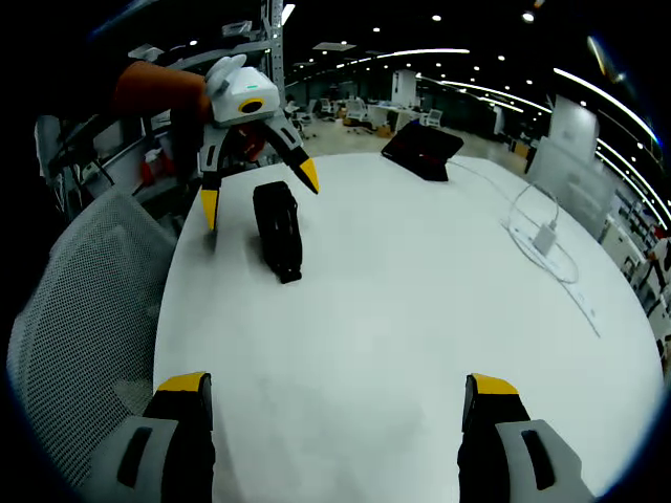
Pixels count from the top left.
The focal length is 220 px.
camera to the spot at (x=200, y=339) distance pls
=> about 18.6 centimetres
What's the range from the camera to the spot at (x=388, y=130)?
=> about 360.8 centimetres
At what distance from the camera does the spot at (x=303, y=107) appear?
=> about 447.8 centimetres
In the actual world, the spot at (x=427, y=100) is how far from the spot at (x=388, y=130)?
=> about 199.8 centimetres
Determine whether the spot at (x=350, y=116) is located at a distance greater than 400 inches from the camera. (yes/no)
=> no
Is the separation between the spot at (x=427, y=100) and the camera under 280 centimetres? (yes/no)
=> no
